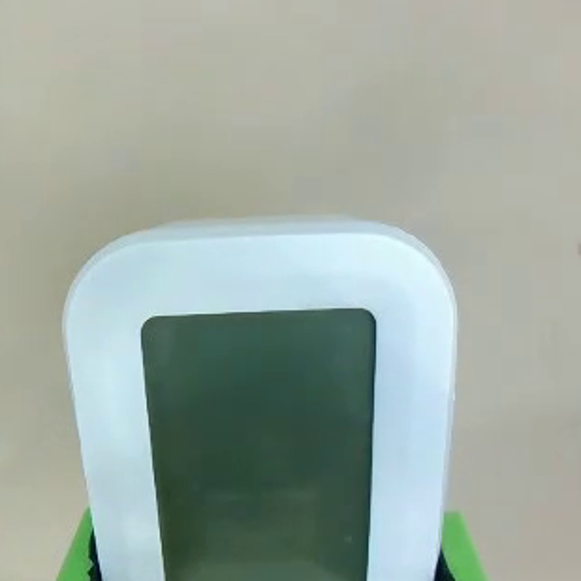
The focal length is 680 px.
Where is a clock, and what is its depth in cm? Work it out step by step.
Position in the image: (258, 474)
Edge pixels: (89, 492), (443, 495)
Size in the image = √((443 - 89)² + (495 - 492)²) = 354 px
Actual size ≈ 6.1 cm
Depth = focal length · actual size / size in the image = 680 · 6.1 / 354 = 11.7 cm
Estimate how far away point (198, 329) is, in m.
0.106
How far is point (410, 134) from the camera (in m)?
0.303
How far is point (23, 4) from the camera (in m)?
0.265
